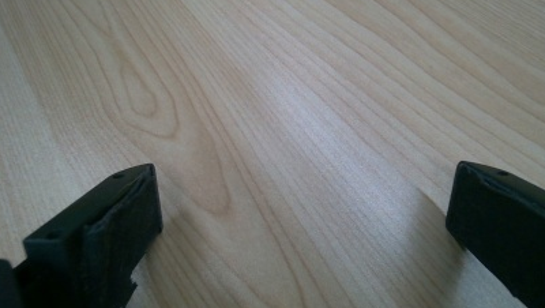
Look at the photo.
sensor-to-pixel (203, 192) distance	10.1 centimetres
estimated depth of pixel (495, 102)	11.6 centimetres
pixel (123, 19) camera distance	13.9 centimetres
